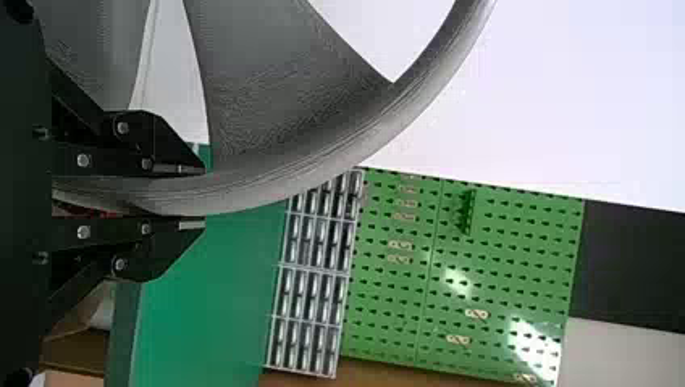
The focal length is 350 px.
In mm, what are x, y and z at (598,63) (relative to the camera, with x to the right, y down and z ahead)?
(257, -135, 348)

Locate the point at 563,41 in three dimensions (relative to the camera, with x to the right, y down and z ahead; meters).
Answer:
(0.222, -0.159, 0.350)

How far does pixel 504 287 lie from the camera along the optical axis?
3.954ft

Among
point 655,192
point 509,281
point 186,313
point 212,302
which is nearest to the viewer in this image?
point 655,192

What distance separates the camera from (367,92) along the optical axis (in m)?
0.14

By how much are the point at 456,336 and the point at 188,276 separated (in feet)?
3.35

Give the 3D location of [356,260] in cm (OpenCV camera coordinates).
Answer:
(4.2, 22.6, 123.8)

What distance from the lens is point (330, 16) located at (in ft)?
1.19

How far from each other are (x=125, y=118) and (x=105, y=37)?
0.197 feet

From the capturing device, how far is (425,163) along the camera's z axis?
14.08 inches

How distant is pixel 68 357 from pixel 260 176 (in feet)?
4.37

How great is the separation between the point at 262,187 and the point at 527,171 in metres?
0.31

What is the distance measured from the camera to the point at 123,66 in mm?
160

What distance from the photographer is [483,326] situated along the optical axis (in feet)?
3.97

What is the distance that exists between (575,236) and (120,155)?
1398mm

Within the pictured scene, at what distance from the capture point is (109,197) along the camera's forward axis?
121 millimetres

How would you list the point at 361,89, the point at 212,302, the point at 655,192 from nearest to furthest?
the point at 361,89, the point at 655,192, the point at 212,302

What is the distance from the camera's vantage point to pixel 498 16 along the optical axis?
35.4 centimetres

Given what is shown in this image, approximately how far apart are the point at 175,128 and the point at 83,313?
777 millimetres

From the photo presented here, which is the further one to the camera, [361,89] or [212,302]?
[212,302]

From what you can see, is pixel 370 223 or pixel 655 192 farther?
pixel 370 223

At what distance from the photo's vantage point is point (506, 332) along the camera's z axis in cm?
120.4

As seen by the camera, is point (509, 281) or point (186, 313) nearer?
point (186, 313)
